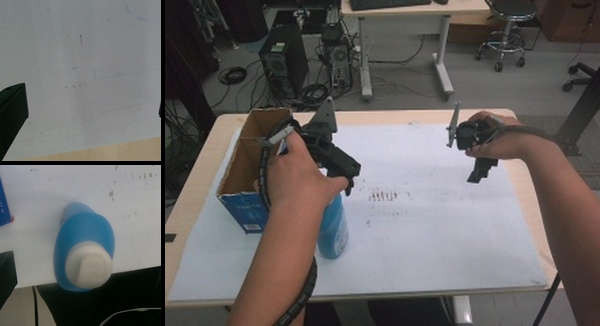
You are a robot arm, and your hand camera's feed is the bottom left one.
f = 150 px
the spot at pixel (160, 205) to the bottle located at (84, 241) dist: 24.3 centimetres
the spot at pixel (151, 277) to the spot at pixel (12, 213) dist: 33.8 centimetres
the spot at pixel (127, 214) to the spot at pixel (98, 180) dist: 8.4 centimetres
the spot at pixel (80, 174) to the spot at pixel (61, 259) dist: 19.3 centimetres
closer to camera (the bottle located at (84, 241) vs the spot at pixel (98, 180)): The bottle located at (84, 241)
